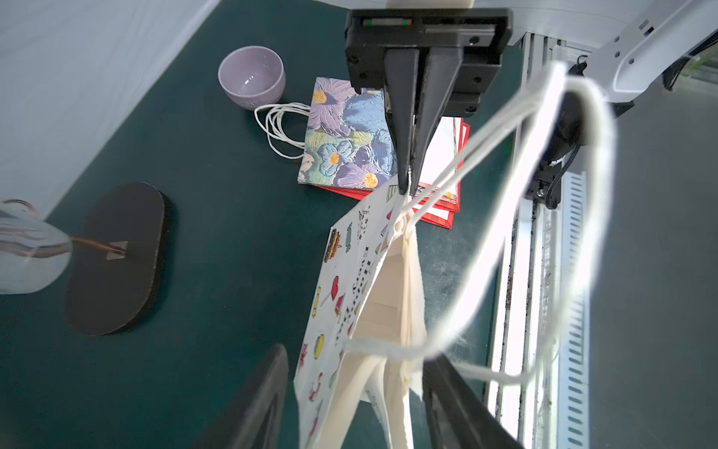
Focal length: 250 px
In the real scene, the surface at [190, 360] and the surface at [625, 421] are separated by 58 cm, point to point.
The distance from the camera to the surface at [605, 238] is 41 cm.
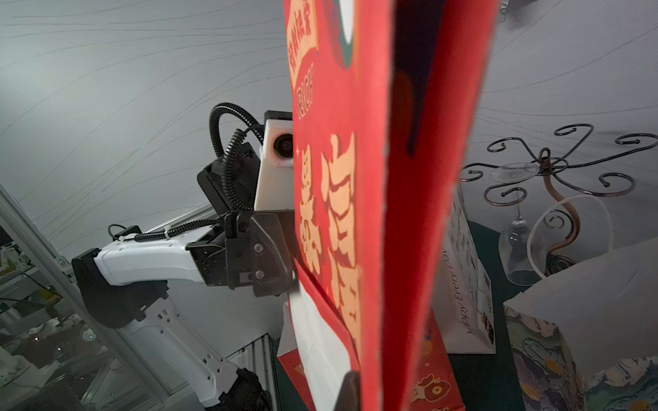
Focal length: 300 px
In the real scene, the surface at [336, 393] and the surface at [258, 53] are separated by 78 cm, point to point.
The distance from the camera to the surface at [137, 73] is 71 cm.
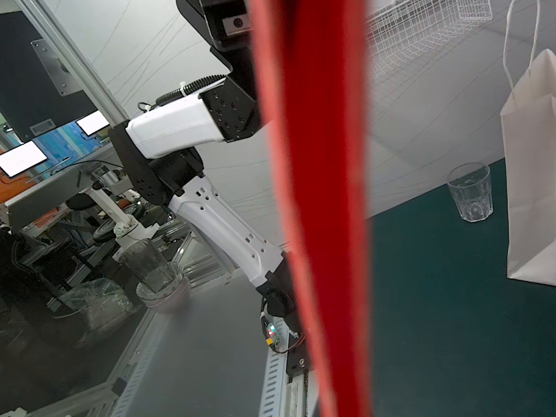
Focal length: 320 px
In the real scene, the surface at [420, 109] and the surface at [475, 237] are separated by 31 cm, point to point.
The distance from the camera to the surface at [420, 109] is 72 cm.
